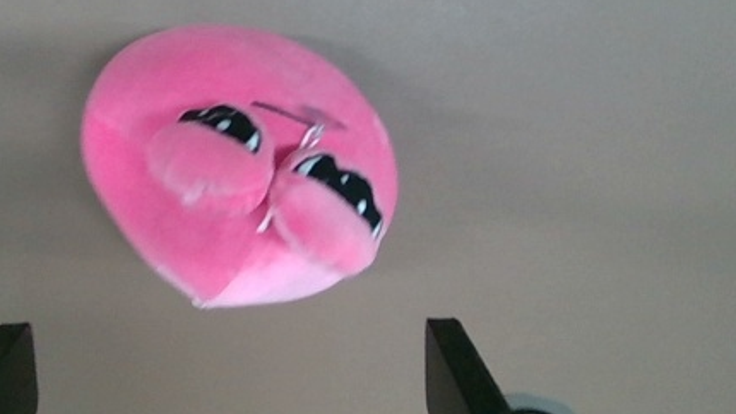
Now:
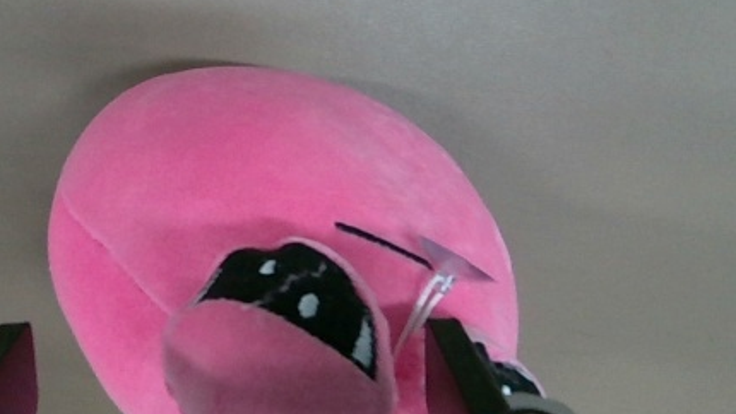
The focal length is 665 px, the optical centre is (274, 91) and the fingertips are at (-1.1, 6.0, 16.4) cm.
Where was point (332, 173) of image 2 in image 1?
[252, 75]
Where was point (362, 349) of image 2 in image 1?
[251, 143]
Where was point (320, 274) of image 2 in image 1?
[232, 114]
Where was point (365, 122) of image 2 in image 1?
[278, 49]
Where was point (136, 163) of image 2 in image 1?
[133, 76]
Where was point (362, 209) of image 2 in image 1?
[269, 94]
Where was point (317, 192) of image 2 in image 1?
[242, 85]
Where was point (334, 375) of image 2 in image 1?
[232, 151]
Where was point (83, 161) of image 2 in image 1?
[101, 83]
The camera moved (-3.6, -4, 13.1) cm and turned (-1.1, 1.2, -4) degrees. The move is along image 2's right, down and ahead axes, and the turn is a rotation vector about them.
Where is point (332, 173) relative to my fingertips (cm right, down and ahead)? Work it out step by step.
Same point in image 1: (252, 75)
Lens distortion: small
With the camera's turn undone = (252, 75) rotated by (1.1, -1.2, 4) degrees = (240, 60)
Parallax in y = 60 - 173 = -113 px
Pixels from centre = 60 - 91 = -31 px
Depth = (focal length * move down - pixels from centre * move ahead) / parallax = (665 * (-4) - (-31) * 13.1) / (-113) = (-2660 - (-406.1)) / (-113) = -2253.9 / (-113) = 19.9 cm
Right of the camera = (x - centre x) * depth / focal length = (332 - 274) * 19.9 / 665 = 1.7 cm
Down from the camera = (y - centre y) * depth / focal length = (173 - 91) * 19.9 / 665 = 2.5 cm
From the fingertips = (right, down, depth) - fingertips = (1.7, 2.5, 19.9) - (-1.1, 6.0, 16.4) = (2.8, -3.5, 3.5) cm
Between the fingers? no
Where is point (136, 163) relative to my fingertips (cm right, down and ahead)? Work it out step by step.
Same point in image 1: (133, 76)
Lens distortion: small
With the camera's turn undone = (133, 76) rotated by (1.1, -1.2, 4) degrees = (120, 53)
Parallax in y = 53 - 163 = -110 px
Pixels from centre = 53 - 91 = -38 px
Depth = (focal length * move down - pixels from centre * move ahead) / parallax = (665 * (-4) - (-38) * 13.1) / (-110) = (-2660 - (-497.8)) / (-110) = -2162.2 / (-110) = 19.7 cm
Right of the camera = (x - centre x) * depth / focal length = (136 - 274) * 19.7 / 665 = -4.1 cm
Down from the camera = (y - centre y) * depth / focal length = (163 - 91) * 19.7 / 665 = 2.1 cm
From the fingertips = (right, down, depth) - fingertips = (-4.1, 2.1, 19.7) - (-1.1, 6.0, 16.4) = (-3.0, -3.9, 3.3) cm
Between the fingers? no
